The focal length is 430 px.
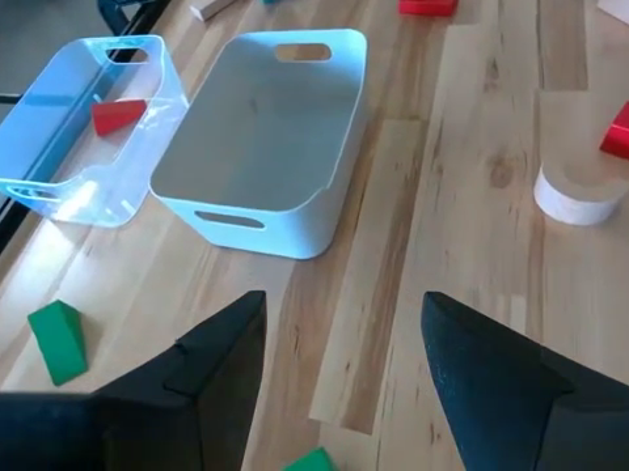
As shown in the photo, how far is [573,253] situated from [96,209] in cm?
40.8

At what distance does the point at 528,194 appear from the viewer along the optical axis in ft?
1.119

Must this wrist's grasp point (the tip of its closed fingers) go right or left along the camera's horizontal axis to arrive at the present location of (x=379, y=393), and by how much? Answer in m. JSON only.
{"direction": "right", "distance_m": 0.035}

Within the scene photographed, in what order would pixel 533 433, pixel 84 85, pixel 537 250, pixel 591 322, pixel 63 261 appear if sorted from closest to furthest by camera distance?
1. pixel 533 433
2. pixel 591 322
3. pixel 537 250
4. pixel 63 261
5. pixel 84 85

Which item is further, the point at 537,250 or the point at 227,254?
the point at 227,254

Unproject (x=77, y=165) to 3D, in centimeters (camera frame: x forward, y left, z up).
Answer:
(48.1, 27.0, 8.0)

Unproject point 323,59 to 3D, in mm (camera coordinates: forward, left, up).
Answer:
(442, -9, 183)

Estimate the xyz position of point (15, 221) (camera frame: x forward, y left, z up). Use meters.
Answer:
(0.450, 0.322, 0.015)

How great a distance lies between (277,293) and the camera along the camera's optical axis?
0.345 metres

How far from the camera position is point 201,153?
1.272 feet

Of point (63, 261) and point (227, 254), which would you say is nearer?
point (227, 254)

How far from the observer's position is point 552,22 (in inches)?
17.16

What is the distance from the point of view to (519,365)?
6.9 cm

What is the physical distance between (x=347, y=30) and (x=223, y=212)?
0.655 ft

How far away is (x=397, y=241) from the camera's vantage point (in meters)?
0.345

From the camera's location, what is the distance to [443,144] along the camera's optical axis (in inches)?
15.21

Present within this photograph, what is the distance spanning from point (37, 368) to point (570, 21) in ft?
1.982

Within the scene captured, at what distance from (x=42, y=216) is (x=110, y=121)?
0.132 meters

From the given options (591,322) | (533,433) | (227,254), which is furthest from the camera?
(227,254)

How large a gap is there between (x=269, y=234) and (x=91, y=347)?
186 mm

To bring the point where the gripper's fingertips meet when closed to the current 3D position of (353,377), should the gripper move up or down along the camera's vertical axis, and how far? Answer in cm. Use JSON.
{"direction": "down", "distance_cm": 8.0}

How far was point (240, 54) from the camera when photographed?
41.5cm

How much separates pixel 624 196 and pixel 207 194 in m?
0.347

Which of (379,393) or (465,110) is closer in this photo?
(379,393)

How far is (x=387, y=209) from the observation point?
0.363 meters

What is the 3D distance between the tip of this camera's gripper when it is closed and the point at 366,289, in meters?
0.223

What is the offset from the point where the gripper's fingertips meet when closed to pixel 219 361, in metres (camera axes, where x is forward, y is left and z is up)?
(-0.042, 0.025, 0.000)
